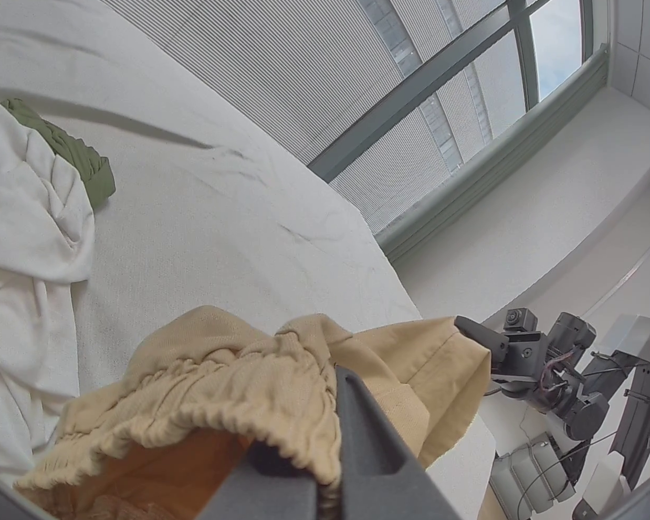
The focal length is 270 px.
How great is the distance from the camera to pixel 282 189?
0.771 metres

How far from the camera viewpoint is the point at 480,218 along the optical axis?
1953mm

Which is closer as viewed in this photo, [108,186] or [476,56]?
[108,186]

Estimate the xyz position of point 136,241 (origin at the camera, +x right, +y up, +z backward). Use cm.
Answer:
(-21.3, 1.7, -26.8)

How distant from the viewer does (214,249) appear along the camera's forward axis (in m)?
0.377

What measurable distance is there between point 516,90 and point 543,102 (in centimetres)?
23.9

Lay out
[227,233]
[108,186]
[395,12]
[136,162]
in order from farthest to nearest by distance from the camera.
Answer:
[395,12]
[227,233]
[136,162]
[108,186]

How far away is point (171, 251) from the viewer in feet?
0.999

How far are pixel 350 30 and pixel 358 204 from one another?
1021mm

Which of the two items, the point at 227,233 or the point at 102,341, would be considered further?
the point at 227,233

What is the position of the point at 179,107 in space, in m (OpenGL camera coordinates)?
(-0.336, 0.343, -0.517)

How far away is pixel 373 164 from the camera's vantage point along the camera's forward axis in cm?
152.4

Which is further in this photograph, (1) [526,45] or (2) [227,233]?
(1) [526,45]

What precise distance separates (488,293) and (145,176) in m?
2.111

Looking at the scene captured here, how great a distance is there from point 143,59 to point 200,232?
0.546 m

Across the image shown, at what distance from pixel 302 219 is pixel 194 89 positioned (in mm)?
521

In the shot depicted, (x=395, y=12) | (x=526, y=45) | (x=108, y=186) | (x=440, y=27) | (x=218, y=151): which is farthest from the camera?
(x=526, y=45)

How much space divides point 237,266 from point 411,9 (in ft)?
4.784

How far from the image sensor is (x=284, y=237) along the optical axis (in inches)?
23.01

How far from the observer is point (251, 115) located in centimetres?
114.0

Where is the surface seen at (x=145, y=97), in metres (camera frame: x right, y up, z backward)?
(-0.354, 0.308, -0.410)

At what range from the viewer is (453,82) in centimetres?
125.8

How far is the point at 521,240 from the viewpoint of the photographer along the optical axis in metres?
1.758
